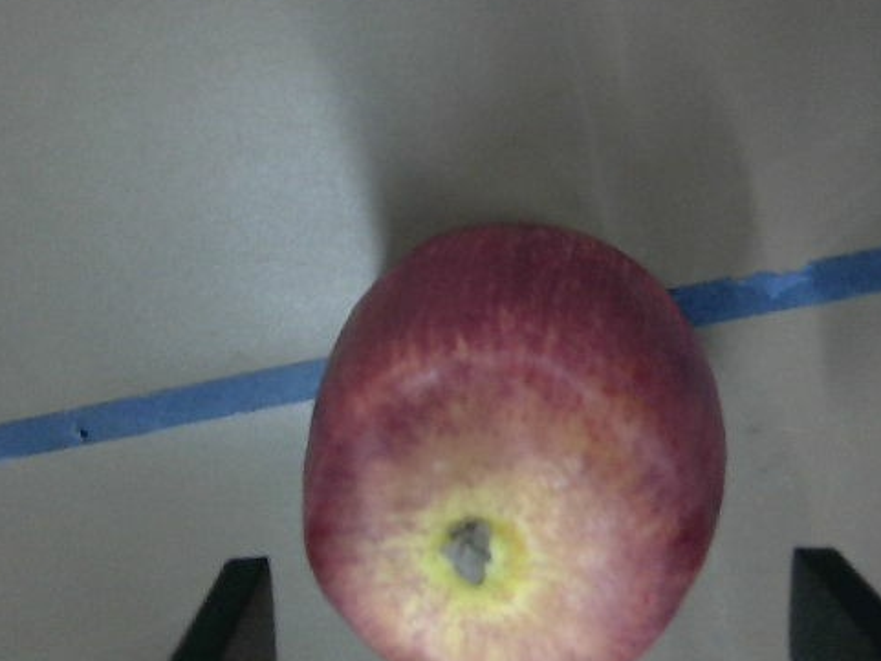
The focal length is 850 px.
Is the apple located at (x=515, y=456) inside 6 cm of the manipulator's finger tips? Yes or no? yes
